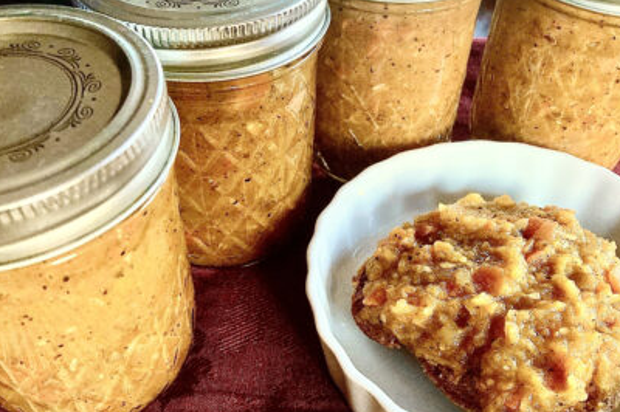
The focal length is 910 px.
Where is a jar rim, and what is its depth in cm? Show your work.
Position in the image: (239, 59)
Endpoints: (166, 75), (326, 31)
Size in the image = sqrt((326 - 166)^2 + (75 - 31)^2) = 166 px
Actual size ≈ 6.5 cm
Depth = focal length * actual size / size in the image = 910 * 6.5 / 166 = 35.6 cm
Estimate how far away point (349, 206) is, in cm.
45.0
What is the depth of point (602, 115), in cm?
47.7
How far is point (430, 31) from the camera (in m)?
0.434
